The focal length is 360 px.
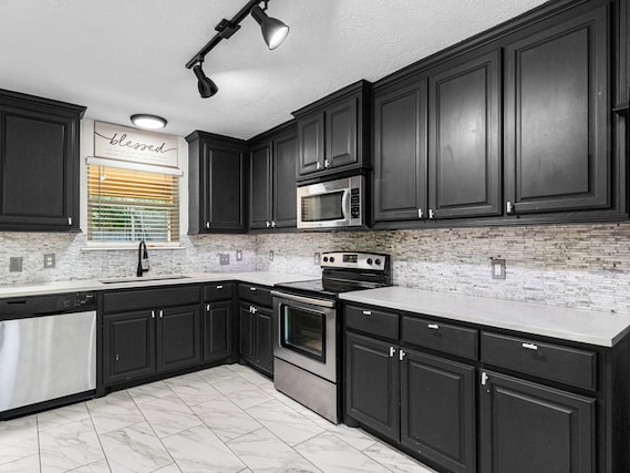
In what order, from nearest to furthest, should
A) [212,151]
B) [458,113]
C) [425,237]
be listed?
[458,113] < [425,237] < [212,151]

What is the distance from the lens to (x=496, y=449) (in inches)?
68.4

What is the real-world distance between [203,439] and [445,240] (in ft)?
7.06

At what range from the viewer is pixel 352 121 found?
2.81 m

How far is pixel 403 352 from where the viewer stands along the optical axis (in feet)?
7.01

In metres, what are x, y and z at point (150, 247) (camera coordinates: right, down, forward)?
(-1.77, 0.12, 3.78)

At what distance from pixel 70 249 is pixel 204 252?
135 centimetres

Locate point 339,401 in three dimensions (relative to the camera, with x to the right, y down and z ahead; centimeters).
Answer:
(17, 117, 254)

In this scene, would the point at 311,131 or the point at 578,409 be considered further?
the point at 311,131

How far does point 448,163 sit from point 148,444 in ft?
8.56

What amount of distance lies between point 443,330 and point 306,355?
121 centimetres

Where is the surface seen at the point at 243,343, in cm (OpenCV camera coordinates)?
(-75, 111, 367)

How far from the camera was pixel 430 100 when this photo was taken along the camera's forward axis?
2.39 metres

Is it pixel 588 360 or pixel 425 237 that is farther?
pixel 425 237

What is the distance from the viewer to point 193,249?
4.14m

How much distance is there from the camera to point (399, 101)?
2.58 m

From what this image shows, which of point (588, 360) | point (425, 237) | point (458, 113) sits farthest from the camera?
point (425, 237)

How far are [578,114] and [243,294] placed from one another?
300 cm

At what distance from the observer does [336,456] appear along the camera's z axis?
2.16 metres

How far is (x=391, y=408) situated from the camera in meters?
2.20

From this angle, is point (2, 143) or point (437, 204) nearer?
point (437, 204)

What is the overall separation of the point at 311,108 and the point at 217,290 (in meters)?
1.99

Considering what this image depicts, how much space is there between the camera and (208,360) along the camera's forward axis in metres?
3.53
